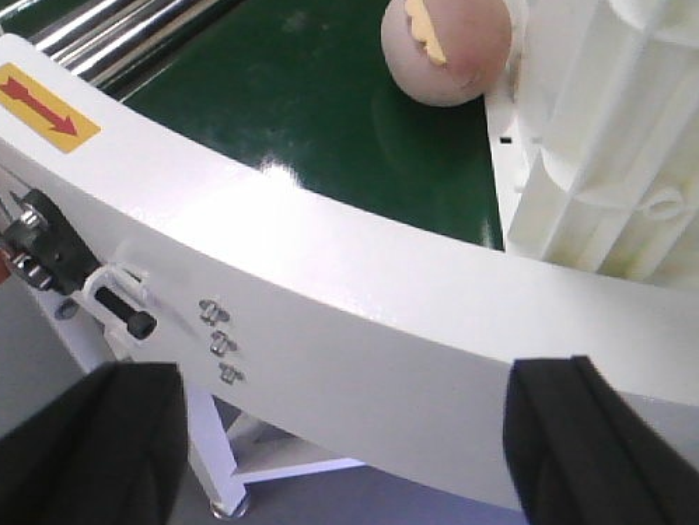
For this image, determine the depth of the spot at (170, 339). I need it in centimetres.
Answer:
~47.1 cm
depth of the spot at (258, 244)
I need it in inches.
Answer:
~13.7 in
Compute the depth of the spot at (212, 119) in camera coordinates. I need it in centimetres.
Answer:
~45.1 cm
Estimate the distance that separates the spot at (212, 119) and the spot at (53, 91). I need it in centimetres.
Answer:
~9.6 cm
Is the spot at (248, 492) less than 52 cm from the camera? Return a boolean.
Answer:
false
